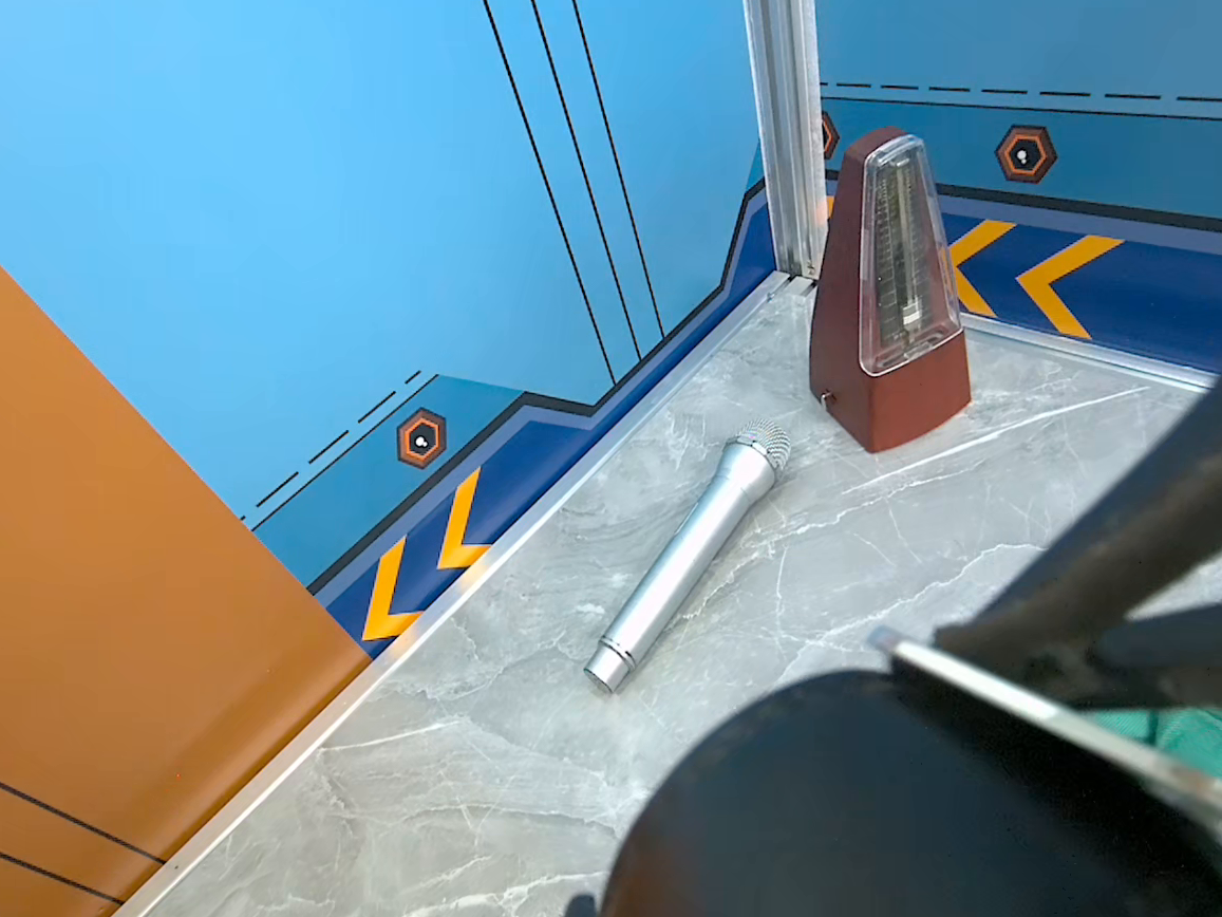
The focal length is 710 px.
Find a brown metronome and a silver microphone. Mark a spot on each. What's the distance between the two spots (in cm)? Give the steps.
Brown metronome: at (888, 366), depth: about 52.7 cm
Silver microphone: at (755, 453), depth: about 54.3 cm
Gap in the image plane: about 11.3 cm
Depth gap = 54.3 - 52.7 = 1.6 cm
Total distance = sqrt(gap in the image plane^2 + depth gap^2) = sqrt(11.3^2 + 1.6^2) = 11.4 cm
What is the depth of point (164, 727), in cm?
50.2
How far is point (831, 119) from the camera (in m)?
0.680
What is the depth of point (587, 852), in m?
0.436
